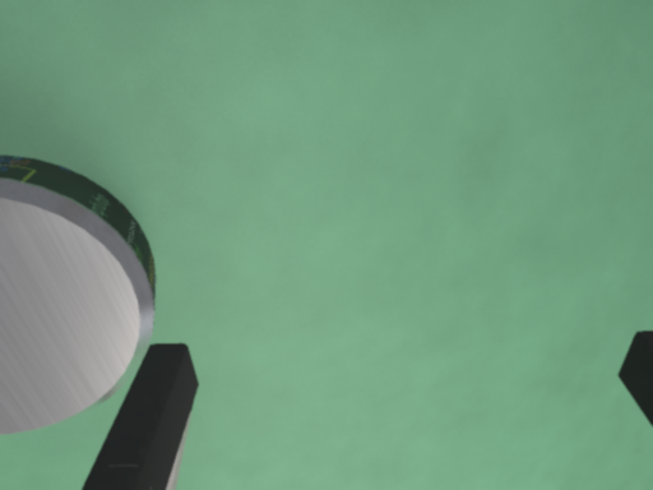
closest between the point at 633,447 and the point at 467,333: The point at 467,333
larger camera distance the can at pixel 66,295 or the point at 398,192: The point at 398,192
the point at 191,264 depth: 0.18 m
